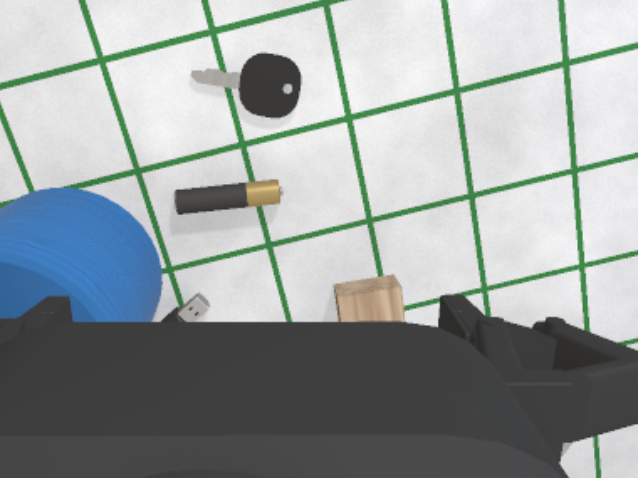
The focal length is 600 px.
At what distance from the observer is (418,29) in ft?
0.81

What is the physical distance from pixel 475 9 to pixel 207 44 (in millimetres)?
108

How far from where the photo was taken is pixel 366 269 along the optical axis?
10.90 inches

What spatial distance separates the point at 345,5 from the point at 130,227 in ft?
0.41

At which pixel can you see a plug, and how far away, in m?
(188,311), 0.264 m

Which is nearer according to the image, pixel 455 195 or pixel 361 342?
pixel 361 342

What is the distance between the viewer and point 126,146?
0.25 meters

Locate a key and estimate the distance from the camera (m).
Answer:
(261, 84), 0.245 m

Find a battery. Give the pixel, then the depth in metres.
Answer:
[227,197], 0.250 metres

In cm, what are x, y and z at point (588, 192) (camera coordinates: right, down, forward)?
(11.9, -2.1, 27.6)

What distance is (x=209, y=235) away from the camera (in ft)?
0.87

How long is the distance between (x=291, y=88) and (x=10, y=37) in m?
0.11

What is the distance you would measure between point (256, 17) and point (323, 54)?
0.099 feet

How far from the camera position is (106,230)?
0.741 ft

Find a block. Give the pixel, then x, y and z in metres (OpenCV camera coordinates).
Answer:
(370,301), at (0.022, 0.027, 0.265)

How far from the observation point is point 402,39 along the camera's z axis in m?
0.25

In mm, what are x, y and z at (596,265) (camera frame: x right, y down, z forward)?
(128, 13, 288)

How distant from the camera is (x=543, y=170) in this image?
27.1cm

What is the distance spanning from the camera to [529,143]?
0.876 feet
